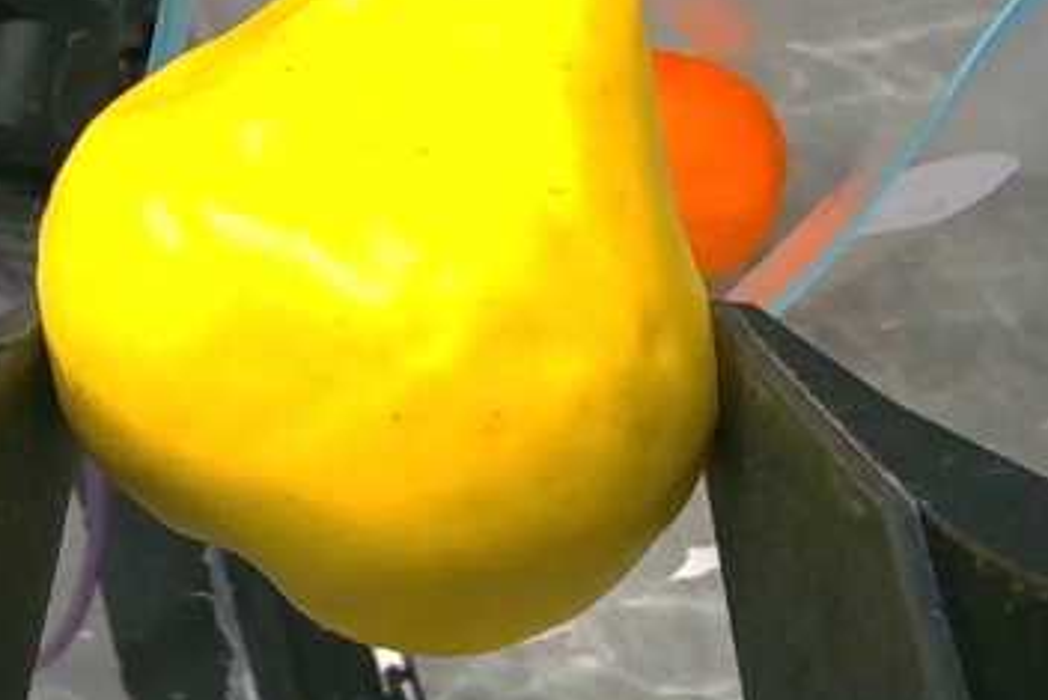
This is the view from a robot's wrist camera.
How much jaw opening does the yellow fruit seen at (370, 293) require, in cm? 6.3 cm
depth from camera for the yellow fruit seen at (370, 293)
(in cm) 11.4 cm
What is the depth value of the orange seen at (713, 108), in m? 0.423 m
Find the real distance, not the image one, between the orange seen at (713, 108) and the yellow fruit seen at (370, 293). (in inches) 12.8 in
